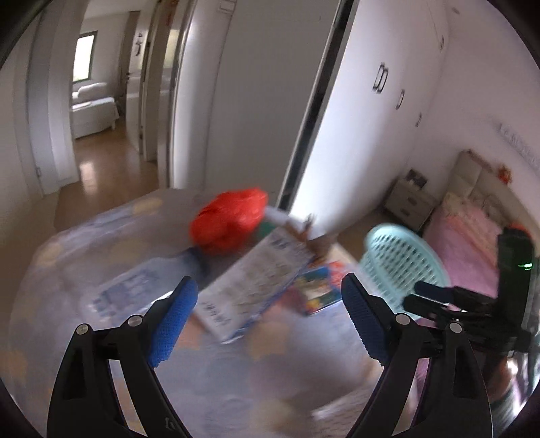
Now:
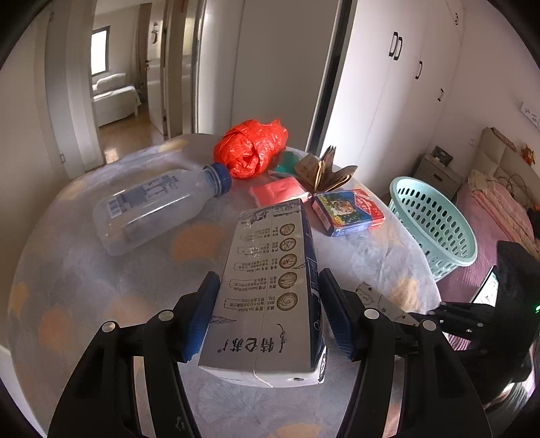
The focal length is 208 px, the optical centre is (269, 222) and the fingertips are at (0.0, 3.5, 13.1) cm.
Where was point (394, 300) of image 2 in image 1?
[362, 372]
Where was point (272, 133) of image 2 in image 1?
[250, 207]
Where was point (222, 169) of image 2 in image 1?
[199, 250]
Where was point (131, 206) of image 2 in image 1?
[117, 308]
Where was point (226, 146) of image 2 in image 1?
[204, 226]
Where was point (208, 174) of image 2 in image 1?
[186, 260]
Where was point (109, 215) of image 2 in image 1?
[97, 316]
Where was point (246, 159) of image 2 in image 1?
[225, 239]
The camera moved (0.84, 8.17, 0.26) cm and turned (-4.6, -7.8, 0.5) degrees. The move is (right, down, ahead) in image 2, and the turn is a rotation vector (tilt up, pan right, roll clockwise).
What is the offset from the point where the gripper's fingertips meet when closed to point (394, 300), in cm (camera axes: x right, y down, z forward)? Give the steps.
In image 1: (362, 372)
Lens distortion: too large to triangulate
Depth by eye ≈ 18.5 cm
Right of the camera ≈ 13.6 cm
Down from the camera ≈ 8.5 cm
Offset = (right, down, depth) - fingertips = (13.6, 8.5, 18.5) - (0.0, 3.5, 13.1) = (13.6, 5.0, 5.4) cm
Between the fingers? no
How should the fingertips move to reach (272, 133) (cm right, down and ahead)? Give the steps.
In image 1: (250, 207)
Lens distortion: too large to triangulate
Depth by eye ≈ 27.2 cm
Right of the camera ≈ 0.4 cm
Down from the camera ≈ -12.5 cm
Offset = (right, down, depth) - fingertips = (0.4, -12.5, 27.2) - (0.0, 3.5, 13.1) = (0.4, -16.0, 14.1) cm
Between the fingers? no
